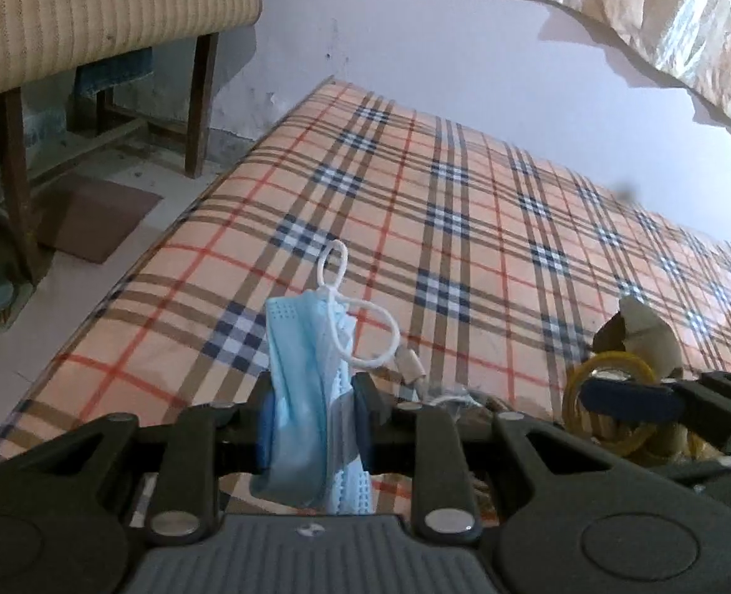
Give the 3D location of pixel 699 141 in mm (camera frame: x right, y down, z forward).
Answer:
(844, -368, 892)

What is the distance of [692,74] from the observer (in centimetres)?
78.8

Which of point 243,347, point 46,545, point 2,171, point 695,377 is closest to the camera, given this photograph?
point 46,545

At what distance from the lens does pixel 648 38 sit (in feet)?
2.516

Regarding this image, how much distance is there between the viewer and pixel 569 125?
0.963 m

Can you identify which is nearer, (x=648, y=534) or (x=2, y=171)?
(x=648, y=534)

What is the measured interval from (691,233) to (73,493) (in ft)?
2.485

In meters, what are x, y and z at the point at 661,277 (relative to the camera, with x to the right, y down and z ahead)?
(0.326, -0.018, 0.436)

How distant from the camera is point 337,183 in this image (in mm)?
375

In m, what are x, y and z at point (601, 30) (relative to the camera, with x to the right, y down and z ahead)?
(0.541, -0.574, 0.813)

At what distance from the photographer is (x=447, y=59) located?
93.6 cm

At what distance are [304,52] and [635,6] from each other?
779mm

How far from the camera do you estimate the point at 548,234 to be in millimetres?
423

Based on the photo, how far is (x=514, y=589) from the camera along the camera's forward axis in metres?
0.048

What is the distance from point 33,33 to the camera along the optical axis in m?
0.392

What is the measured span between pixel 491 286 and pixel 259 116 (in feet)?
3.143

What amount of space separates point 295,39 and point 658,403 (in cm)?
106.2

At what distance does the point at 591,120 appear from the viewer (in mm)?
942

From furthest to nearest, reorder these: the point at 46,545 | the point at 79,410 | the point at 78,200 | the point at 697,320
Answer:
the point at 78,200
the point at 697,320
the point at 79,410
the point at 46,545

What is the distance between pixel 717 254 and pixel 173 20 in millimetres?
930

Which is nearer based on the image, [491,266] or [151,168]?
[491,266]

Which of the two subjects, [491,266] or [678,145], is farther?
[678,145]

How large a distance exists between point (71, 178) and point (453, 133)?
0.926 meters
